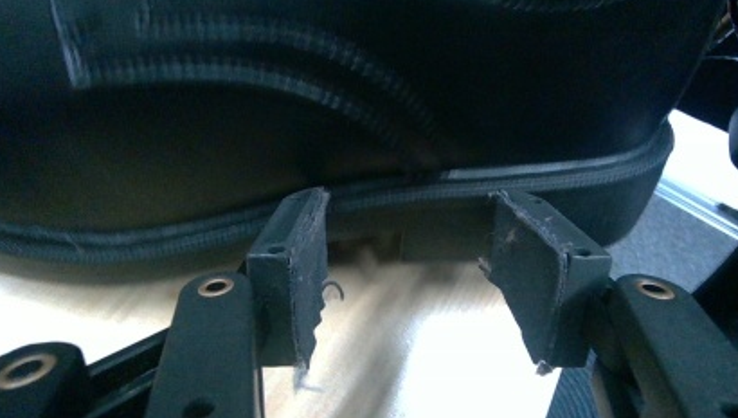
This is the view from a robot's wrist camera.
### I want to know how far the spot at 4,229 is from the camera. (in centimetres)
The spot at 4,229 sits about 13.4 centimetres away.

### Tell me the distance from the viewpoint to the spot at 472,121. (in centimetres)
Depth: 12.0 centimetres.

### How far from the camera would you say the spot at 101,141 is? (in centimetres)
The spot at 101,141 sits about 11.4 centimetres away.

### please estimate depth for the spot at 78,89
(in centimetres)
Roughly 10.4 centimetres from the viewpoint.

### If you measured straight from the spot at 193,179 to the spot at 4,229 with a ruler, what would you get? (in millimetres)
70 millimetres

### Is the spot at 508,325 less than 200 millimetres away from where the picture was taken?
Yes.

